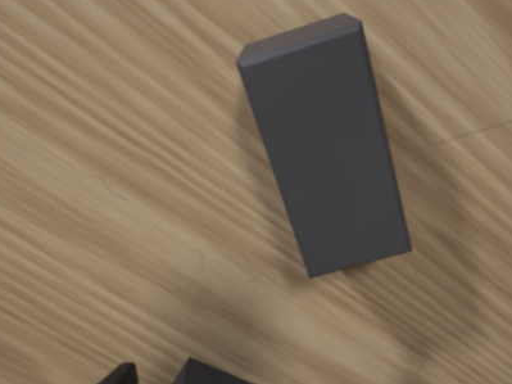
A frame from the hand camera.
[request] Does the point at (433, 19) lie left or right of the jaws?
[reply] The point at (433, 19)? right.
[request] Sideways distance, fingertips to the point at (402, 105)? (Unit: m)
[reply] 0.022 m to the right, approximately.
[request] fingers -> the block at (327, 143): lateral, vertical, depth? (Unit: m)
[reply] It's 0.002 m to the left, 0.039 m up and 0.030 m forward.
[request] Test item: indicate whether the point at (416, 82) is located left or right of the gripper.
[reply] Going by the photo, right.
